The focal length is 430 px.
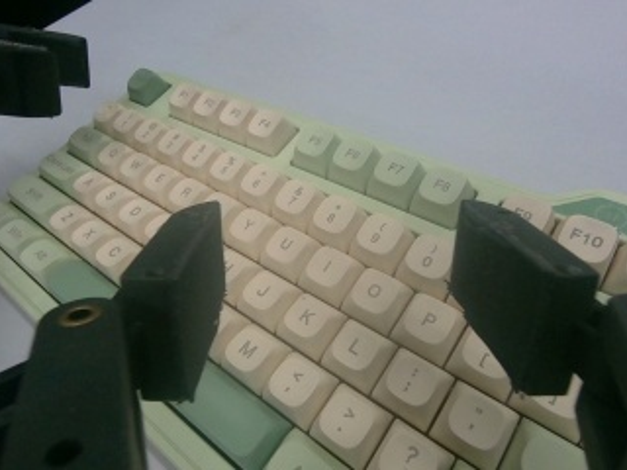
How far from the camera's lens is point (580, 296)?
0.07m

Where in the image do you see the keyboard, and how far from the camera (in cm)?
[306, 243], 15.4 cm

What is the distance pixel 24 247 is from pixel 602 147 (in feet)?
0.87

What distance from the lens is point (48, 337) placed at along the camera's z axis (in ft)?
0.21

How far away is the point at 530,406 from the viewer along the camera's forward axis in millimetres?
113

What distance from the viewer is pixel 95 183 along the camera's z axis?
0.20 m

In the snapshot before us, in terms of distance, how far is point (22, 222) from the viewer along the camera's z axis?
0.19 metres

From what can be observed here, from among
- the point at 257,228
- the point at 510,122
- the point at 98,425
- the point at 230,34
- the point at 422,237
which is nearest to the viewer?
the point at 98,425

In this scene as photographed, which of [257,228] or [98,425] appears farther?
[257,228]

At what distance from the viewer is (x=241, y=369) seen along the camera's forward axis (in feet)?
0.43

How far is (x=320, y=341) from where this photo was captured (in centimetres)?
13.3

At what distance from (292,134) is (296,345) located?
100 mm

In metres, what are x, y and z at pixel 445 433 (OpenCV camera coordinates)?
(0.035, 0.052, 0.112)

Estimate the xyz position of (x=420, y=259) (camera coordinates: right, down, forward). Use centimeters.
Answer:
(3.5, 0.8, 13.9)

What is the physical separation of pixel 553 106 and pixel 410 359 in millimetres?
172

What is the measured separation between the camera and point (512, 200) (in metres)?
0.14

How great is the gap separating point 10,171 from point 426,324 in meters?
0.28

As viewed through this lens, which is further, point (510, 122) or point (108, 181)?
point (510, 122)
